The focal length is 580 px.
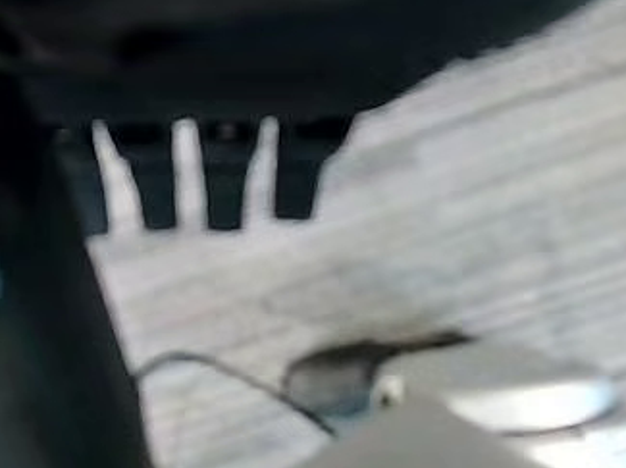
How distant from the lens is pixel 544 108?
2.051ft

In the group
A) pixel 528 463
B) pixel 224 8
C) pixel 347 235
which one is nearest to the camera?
pixel 224 8

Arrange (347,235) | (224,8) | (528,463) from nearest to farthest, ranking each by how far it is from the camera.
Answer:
(224,8), (528,463), (347,235)

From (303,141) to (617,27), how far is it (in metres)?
0.609

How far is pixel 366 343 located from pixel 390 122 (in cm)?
22.7

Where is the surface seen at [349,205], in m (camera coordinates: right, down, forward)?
(0.035, -0.029, 0.608)

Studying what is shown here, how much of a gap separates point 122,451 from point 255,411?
52.0 cm

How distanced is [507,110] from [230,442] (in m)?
0.432

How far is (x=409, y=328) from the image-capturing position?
0.609 meters

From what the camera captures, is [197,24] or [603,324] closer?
[197,24]

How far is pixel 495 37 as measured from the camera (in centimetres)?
6.8

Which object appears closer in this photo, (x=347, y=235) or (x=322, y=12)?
(x=322, y=12)

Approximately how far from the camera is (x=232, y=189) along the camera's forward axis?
0.156 m

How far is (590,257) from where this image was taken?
2.042 ft

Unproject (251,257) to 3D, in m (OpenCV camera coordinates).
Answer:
(-0.064, 0.024, 0.595)

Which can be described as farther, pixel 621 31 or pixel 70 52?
pixel 621 31

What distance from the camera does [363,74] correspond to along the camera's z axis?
69mm

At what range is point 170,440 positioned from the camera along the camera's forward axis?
1.891 feet

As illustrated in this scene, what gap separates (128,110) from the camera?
78mm

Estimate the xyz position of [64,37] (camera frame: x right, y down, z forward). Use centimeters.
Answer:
(-2.5, -2.0, 5.6)

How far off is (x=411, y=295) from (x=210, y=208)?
0.467m

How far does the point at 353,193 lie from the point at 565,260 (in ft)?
0.703

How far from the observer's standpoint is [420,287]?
0.611 meters
